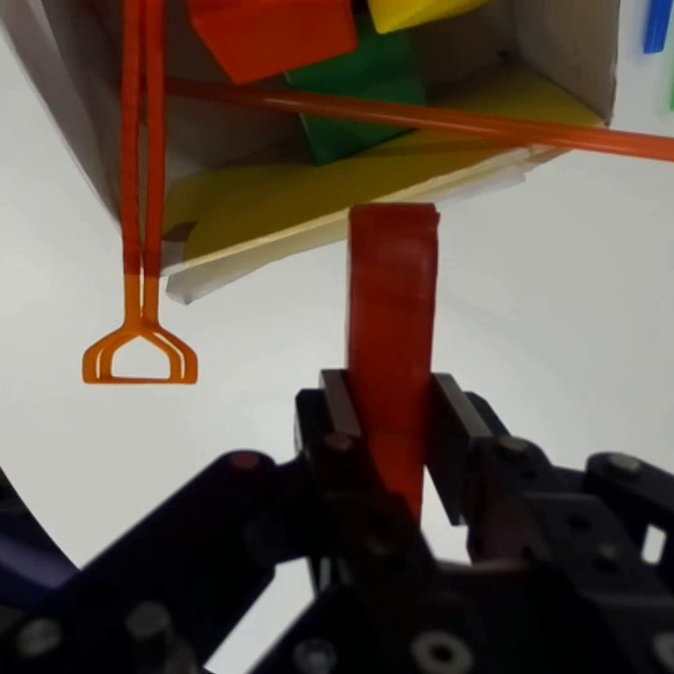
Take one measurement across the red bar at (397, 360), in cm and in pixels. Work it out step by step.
True size: about 2.0 cm
Opposite edges: (347, 360), (430, 361)
Size in the image = sqrt((430 - 347)^2 + (361 - 360)^2) = 83 px
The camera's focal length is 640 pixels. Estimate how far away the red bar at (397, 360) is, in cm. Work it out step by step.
Distance = focal length * true size / size in the image = 640 * 2.0 / 83 = 15.4 cm
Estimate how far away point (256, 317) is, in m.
0.377
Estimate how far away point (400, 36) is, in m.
0.245
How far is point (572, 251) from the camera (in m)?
0.355
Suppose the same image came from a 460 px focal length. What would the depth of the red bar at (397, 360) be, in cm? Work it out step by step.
Distance = focal length * true size / size in the image = 460 * 2.0 / 83 = 11.1 cm
